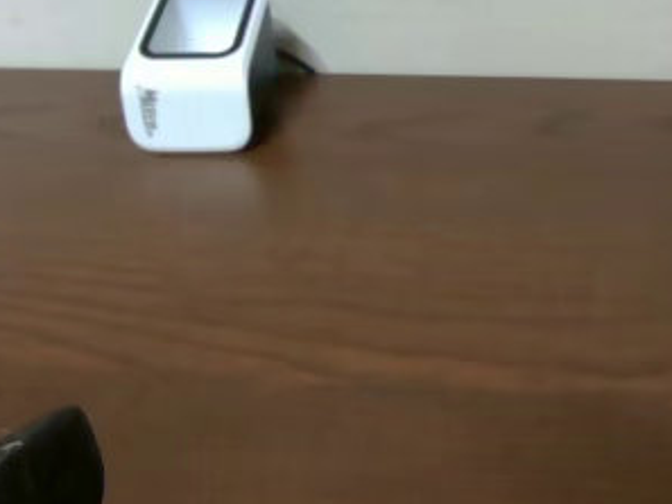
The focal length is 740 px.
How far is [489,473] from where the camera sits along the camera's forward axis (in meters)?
0.29

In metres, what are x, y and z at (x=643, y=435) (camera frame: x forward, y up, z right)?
(0.292, -0.076, 0.126)

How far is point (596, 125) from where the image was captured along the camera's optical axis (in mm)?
506

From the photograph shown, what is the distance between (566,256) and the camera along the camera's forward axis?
391mm

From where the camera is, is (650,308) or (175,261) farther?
(175,261)

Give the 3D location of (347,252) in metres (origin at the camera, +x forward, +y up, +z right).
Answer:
(0.420, 0.000, 0.008)

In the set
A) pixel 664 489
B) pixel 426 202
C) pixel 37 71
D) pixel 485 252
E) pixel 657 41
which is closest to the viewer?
pixel 664 489

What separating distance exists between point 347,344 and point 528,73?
328 mm

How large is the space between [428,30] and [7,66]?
39.2 centimetres

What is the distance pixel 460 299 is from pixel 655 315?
97 millimetres

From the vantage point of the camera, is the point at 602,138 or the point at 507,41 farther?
the point at 507,41

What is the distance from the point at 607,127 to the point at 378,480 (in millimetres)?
324

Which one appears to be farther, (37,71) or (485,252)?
(37,71)

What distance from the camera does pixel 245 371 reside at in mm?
354

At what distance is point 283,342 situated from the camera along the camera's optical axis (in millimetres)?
366

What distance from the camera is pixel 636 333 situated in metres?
0.34

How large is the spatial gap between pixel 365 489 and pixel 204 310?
140 mm

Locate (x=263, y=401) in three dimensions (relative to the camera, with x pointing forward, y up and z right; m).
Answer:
(0.338, -0.065, -0.030)

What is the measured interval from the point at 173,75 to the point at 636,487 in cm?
37.6

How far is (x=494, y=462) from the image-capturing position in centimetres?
29.3

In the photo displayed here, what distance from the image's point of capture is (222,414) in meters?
0.33

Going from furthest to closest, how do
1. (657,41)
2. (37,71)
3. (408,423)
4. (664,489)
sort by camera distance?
(37,71)
(657,41)
(408,423)
(664,489)

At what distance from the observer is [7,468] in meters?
0.08
